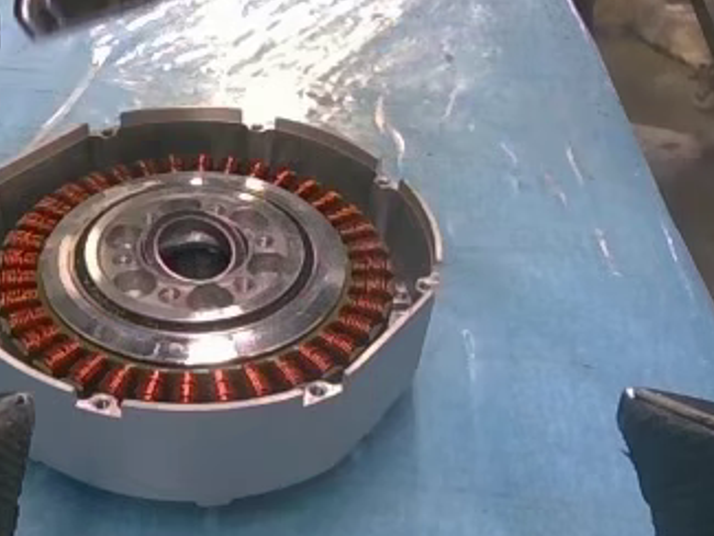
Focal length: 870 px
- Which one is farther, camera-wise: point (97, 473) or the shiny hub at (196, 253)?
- The shiny hub at (196, 253), by depth.
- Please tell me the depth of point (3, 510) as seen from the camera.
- Its depth is about 8.9 centimeters.
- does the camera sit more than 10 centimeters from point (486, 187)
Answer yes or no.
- yes
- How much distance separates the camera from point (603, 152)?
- It's 27.5 centimeters away.
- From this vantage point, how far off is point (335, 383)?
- Maybe 14.3 centimeters.
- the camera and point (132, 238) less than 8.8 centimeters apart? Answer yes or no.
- no
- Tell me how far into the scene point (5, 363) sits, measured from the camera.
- Point (5, 363) sits about 13.2 centimeters away.
